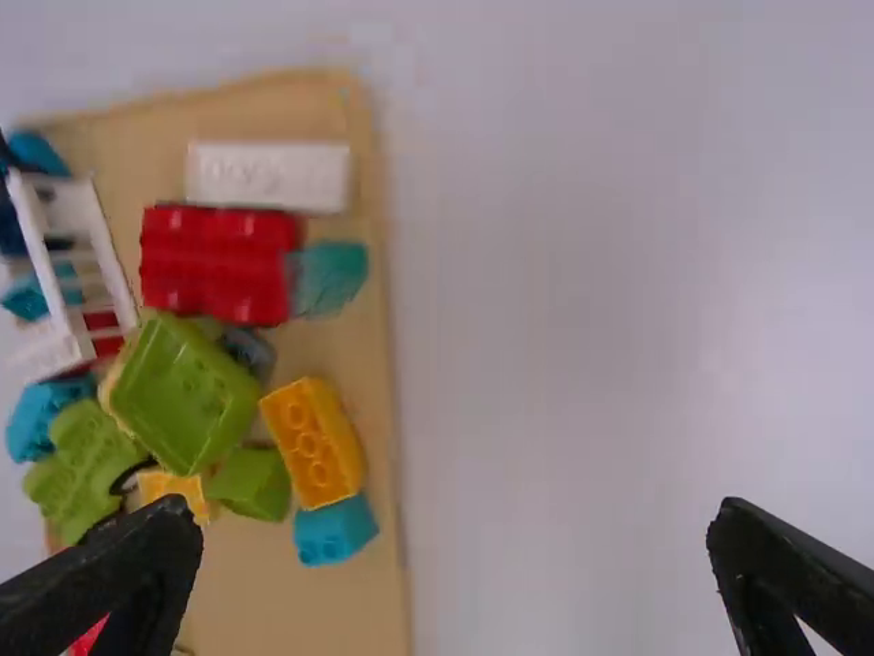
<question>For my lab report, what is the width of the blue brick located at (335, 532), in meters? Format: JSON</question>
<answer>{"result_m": 0.027}</answer>
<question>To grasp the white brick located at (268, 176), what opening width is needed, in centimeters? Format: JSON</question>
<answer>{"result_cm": 3.3}</answer>
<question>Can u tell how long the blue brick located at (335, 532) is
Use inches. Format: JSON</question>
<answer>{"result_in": 1.7}</answer>
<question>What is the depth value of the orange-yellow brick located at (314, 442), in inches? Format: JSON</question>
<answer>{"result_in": 10.6}</answer>
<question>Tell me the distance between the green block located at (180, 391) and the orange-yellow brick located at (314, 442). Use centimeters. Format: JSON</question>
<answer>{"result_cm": 8.0}</answer>
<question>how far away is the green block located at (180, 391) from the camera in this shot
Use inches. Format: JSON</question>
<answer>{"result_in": 11.2}</answer>
